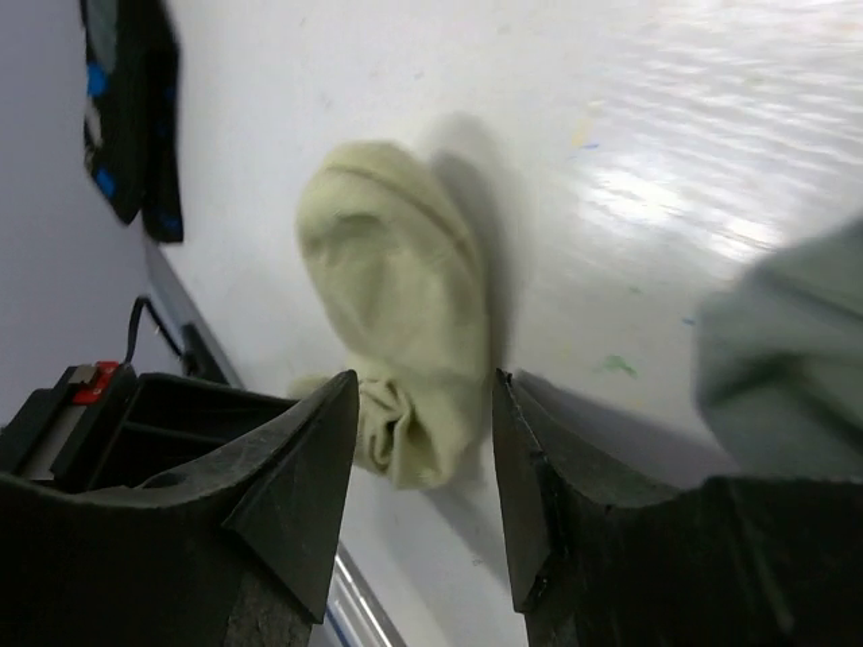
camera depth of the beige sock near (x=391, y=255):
5.9 inches
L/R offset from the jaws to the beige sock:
0.4 inches left
